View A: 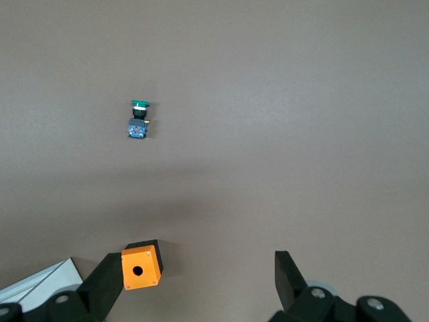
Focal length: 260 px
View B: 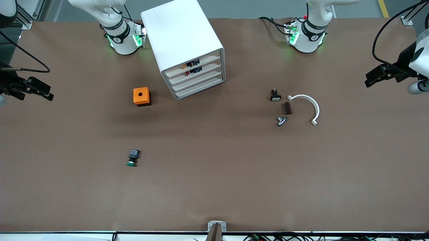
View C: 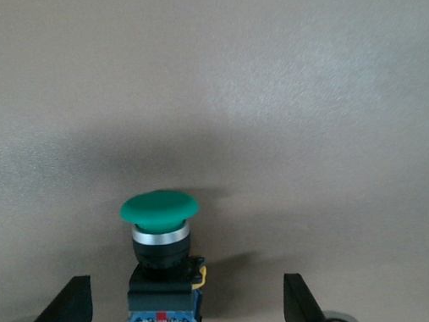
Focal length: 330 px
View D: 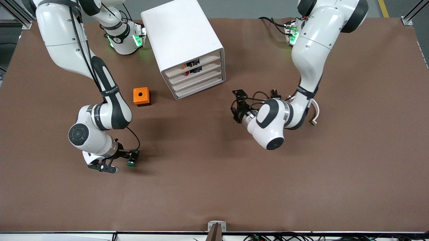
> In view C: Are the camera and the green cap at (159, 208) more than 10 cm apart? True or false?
true
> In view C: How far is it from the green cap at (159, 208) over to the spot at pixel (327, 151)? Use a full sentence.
The estimated distance from the spot at pixel (327, 151) to the green cap at (159, 208) is 9.2 cm.
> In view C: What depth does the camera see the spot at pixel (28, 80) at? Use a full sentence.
The camera sees the spot at pixel (28, 80) at a depth of 17.7 cm.
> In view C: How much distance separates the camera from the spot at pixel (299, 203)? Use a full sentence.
The spot at pixel (299, 203) lies at roughly 17.9 cm from the camera.
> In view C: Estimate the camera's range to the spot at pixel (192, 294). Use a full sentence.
In camera coordinates, the spot at pixel (192, 294) has a depth of 16.4 cm.
